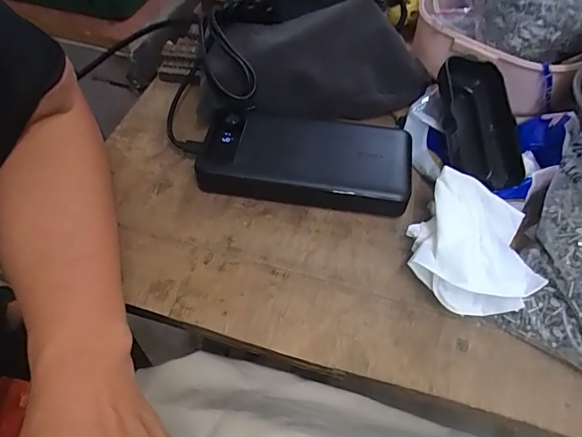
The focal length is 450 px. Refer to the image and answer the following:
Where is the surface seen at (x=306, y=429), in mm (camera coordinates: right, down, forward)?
(10, 134, 288)

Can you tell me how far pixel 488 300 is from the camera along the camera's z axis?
26.5 cm

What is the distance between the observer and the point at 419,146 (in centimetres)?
37.1

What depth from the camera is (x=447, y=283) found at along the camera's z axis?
27.5 cm

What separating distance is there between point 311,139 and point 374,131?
5.0cm

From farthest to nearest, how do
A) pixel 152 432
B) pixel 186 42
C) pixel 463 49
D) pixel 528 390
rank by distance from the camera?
pixel 186 42 > pixel 463 49 > pixel 528 390 > pixel 152 432

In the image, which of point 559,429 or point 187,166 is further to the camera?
point 187,166

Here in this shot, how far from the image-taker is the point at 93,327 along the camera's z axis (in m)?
0.243

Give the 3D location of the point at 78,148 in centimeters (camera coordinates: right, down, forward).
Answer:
(-13.8, -4.5, 29.4)

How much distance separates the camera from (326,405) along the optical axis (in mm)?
329

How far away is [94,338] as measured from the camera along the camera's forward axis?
0.240 meters

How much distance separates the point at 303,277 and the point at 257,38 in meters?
0.205

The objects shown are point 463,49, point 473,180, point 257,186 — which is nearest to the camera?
point 473,180

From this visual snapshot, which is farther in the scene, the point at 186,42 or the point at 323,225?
the point at 186,42

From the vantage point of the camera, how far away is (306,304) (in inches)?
11.43

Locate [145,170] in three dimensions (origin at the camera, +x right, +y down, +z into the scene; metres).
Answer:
(-0.114, -0.038, 0.355)

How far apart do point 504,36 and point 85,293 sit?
368mm

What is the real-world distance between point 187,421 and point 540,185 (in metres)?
0.273

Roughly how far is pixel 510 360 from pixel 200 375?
0.202m

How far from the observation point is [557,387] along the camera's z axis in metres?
0.266

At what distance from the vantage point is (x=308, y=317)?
28.6cm

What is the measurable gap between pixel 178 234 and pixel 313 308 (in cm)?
10.9

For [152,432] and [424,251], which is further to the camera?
[424,251]
